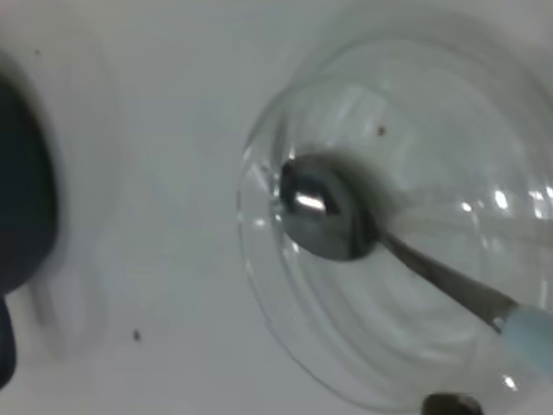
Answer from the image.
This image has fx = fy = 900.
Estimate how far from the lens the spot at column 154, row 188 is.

28.1 centimetres.

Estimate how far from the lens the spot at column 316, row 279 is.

23.5 centimetres.

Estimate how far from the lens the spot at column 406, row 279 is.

21.1 centimetres.

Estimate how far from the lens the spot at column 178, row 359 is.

29.4 centimetres.

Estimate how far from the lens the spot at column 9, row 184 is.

30.9 centimetres.

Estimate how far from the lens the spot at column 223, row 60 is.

24.3 centimetres.

